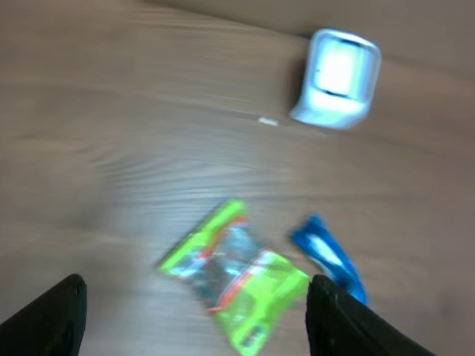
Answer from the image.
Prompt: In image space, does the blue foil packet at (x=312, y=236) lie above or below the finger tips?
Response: The blue foil packet at (x=312, y=236) appears above the finger tips in the 2D image.

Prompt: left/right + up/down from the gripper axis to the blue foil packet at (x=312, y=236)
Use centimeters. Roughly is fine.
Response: It's 18 centimeters to the right and 21 centimeters down.

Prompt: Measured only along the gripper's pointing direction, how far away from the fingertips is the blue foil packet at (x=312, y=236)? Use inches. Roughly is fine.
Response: Roughly 13 inches.

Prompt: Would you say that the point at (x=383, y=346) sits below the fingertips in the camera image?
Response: Yes.

